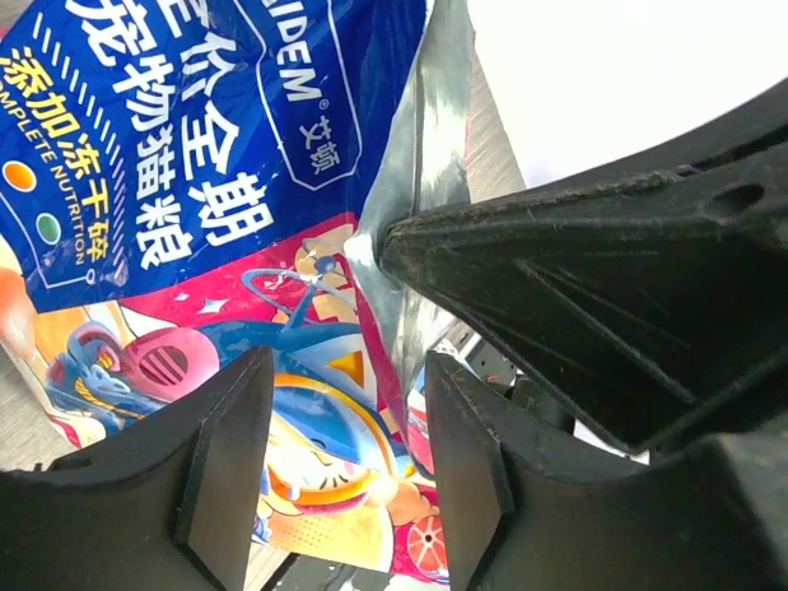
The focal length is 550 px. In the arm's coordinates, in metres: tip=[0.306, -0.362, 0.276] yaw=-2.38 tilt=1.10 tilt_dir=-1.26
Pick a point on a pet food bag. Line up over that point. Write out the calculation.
Pet food bag: pixel (155, 128)
Going straight down, the gripper lands at: (285, 352)
Gap right in the image ≈ -0.037 m
Gap up in the image ≈ 0.066 m
Image right, in the arm's axes = (cos(yaw), sin(yaw)) = (cos(-2.38), sin(-2.38)) = (-0.724, -0.690)
Image up, in the arm's axes = (-sin(yaw), cos(yaw)) = (0.690, -0.724)
Move = gap right · image right + gap up · image up = -0.037 · (-0.724, -0.690) + 0.066 · (0.690, -0.724) = (0.072, -0.022) m
New position = tip + move = (0.306, -0.362) + (0.072, -0.022) = (0.378, -0.384) m
Distance to move = √(0.072² + (-0.022)²) = 0.075 m
Already lined up (within 0.02 m)? 0.075 ≥ 0.02, so no
